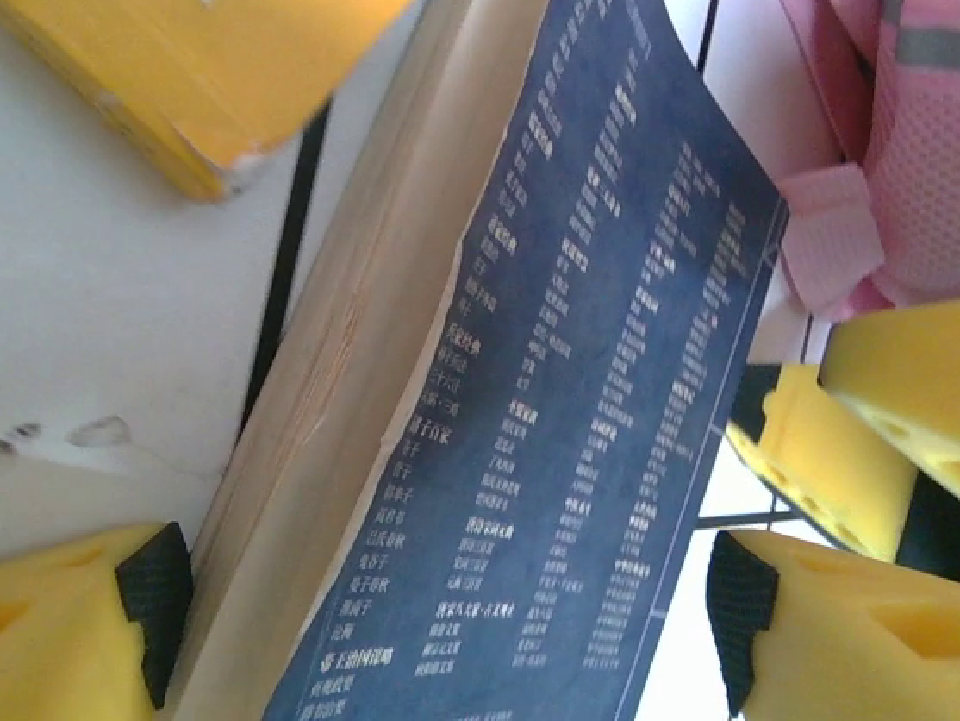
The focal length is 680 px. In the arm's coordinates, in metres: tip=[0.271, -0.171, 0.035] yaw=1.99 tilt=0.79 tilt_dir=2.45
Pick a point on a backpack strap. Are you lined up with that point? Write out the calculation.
Backpack strap: at (835, 231)
Where the gripper would land if lowered straight down: (389, 529)
Error right in the picture: about 0.171 m
Error up in the picture: about 0.042 m
Picture right, in the arm's axes = (cos(yaw), sin(yaw)) = (cos(1.99), sin(1.99)) = (-0.407, 0.913)
Picture up, in the arm's axes = (-sin(yaw), cos(yaw)) = (-0.913, -0.407)
Move = error right * picture right + error up * picture up = 0.171 * (-0.407, 0.913) + 0.042 * (-0.913, -0.407) = (-0.108, 0.139) m
Goal = tip + move = (0.271, -0.171) + (-0.108, 0.139) = (0.163, -0.032) m
Distance to move = sqrt((-0.108)^2 + 0.139^2) = 0.176 m
Lined up (within 0.02 m)? 0.176 >= 0.02, so no
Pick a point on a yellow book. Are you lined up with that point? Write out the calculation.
Yellow book: at (183, 16)
Where the gripper would land if lowered straight down: (389, 529)
Error right in the picture: about -0.029 m
Error up in the picture: about 0.069 m
Picture right, in the arm's axes = (cos(yaw), sin(yaw)) = (cos(1.99), sin(1.99)) = (-0.407, 0.913)
Picture up, in the arm's axes = (-sin(yaw), cos(yaw)) = (-0.913, -0.407)
Move = error right * picture right + error up * picture up = -0.029 * (-0.407, 0.913) + 0.069 * (-0.913, -0.407) = (-0.051, -0.055) m
Goal = tip + move = (0.271, -0.171) + (-0.051, -0.055) = (0.220, -0.226) m
Distance to move = sqrt((-0.051)^2 + (-0.055)^2) = 0.075 m
Lined up (within 0.02 m)? 0.075 >= 0.02, so no
